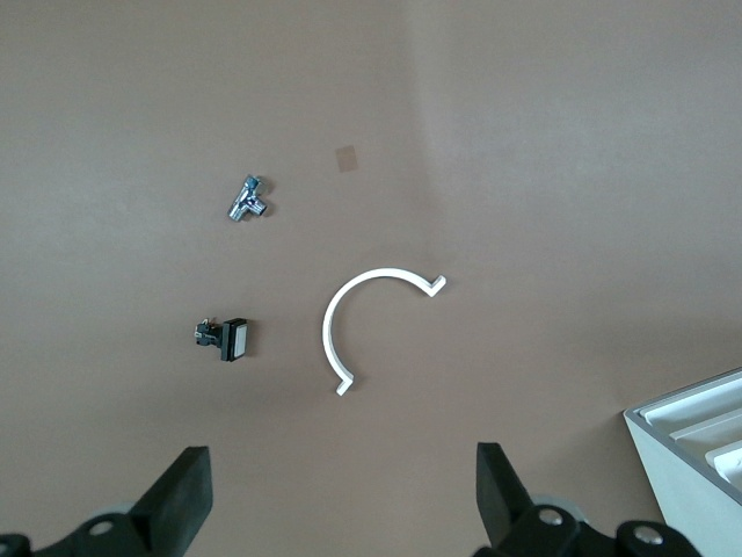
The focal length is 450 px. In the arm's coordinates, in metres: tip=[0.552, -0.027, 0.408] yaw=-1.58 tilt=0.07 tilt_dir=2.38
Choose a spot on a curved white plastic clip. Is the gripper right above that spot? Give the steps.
Curved white plastic clip: at (379, 273)
Where the gripper would land: (381, 287)
Error right in the image ~ -0.001 m
Error up in the image ~ 0.021 m
Image right, in the arm's axes = (cos(yaw), sin(yaw)) = (cos(-1.58), sin(-1.58)) = (-0.009, -1.000)
Image up, in the arm's axes = (-sin(yaw), cos(yaw)) = (1.000, -0.009)
Move = error right * image right + error up * image up = -0.001 * (-0.009, -1.000) + 0.021 * (1.000, -0.009) = (0.021, 0.001) m
Goal = tip + move = (0.552, -0.027) + (0.021, 0.001) = (0.573, -0.026) m
Length of the move = sqrt(0.021**2 + 0.001**2) = 0.021 m
Lined up (within 0.02 m)? 0.021 >= 0.02, so no
